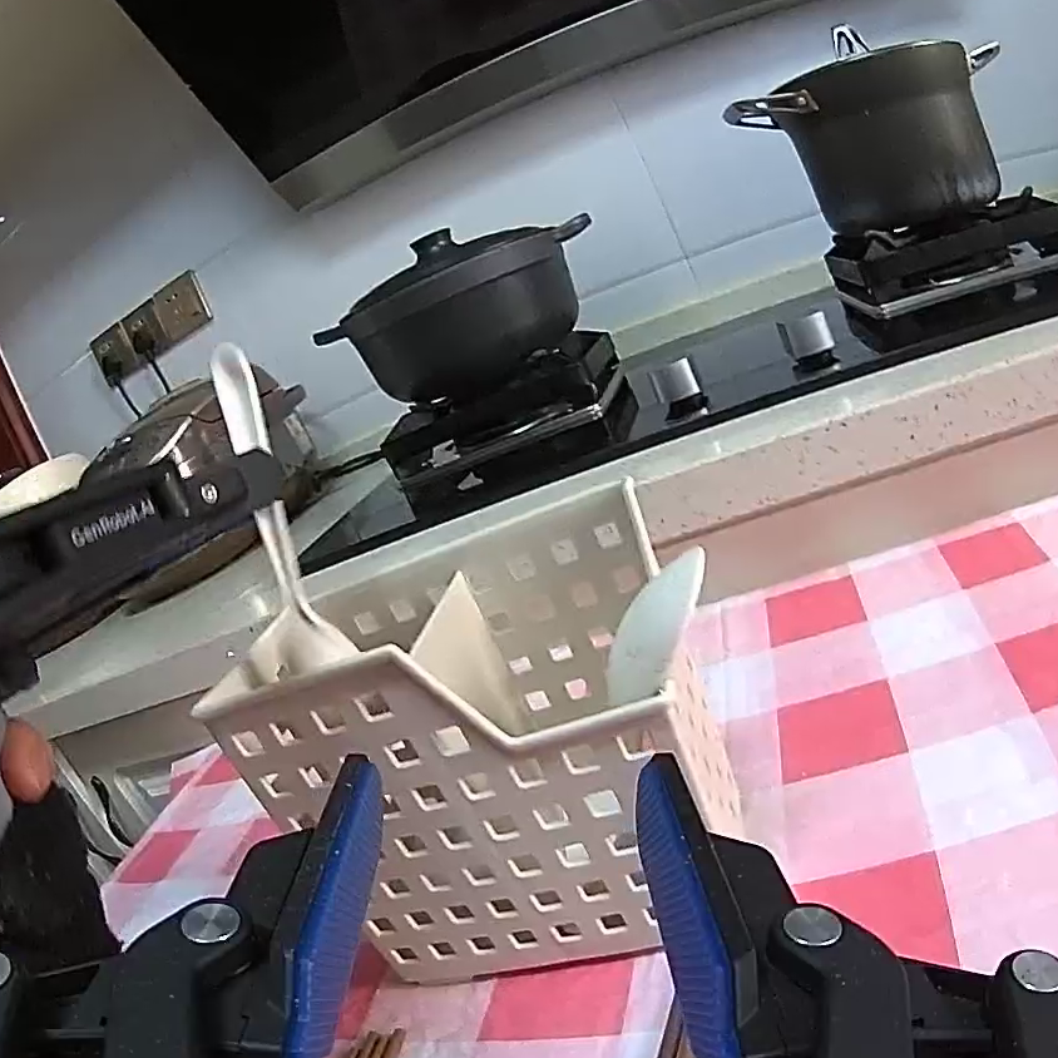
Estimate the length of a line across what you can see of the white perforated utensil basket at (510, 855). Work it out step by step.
True span ~ 15.9 cm
Opposite edges: (400, 566), (542, 965)
Span in pixels = sqrt((542 - 400)**2 + (965 - 566)**2) = 424 px
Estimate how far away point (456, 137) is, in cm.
90.5
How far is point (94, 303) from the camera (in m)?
1.124
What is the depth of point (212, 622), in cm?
62.3
